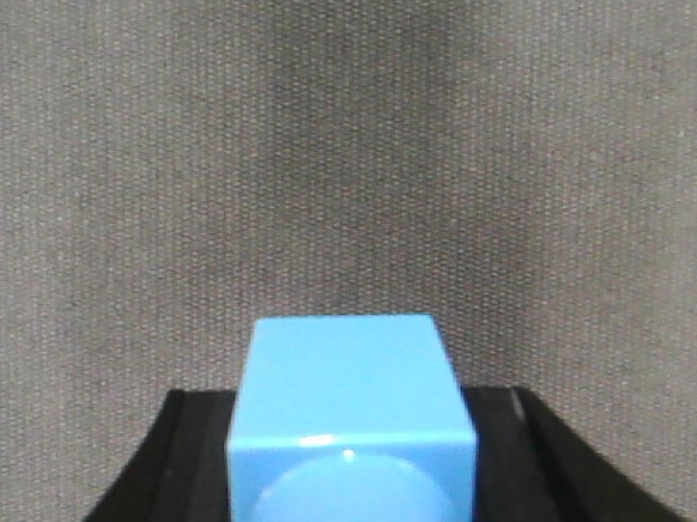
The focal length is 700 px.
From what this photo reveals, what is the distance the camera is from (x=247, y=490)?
0.082 meters

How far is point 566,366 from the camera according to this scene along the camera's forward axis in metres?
0.200

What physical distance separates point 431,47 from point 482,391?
11.5 cm

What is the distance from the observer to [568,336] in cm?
19.9

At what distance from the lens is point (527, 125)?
194mm

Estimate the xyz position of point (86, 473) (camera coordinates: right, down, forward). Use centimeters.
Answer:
(-7.7, 6.2, 20.6)

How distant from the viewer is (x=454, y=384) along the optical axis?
9.3cm

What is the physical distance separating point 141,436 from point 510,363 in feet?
0.357

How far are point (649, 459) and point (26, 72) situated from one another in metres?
0.208

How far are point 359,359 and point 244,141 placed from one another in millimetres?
112

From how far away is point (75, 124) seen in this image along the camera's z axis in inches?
7.70

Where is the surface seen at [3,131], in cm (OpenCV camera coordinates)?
(-9.7, -3.6, 19.6)

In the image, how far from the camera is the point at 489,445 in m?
0.096

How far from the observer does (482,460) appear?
0.303ft

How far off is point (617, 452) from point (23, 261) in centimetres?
17.9

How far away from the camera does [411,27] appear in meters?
0.191

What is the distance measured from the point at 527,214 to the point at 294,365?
118 mm

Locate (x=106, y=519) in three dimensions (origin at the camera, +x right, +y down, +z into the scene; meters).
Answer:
(-0.028, 0.030, 0.082)
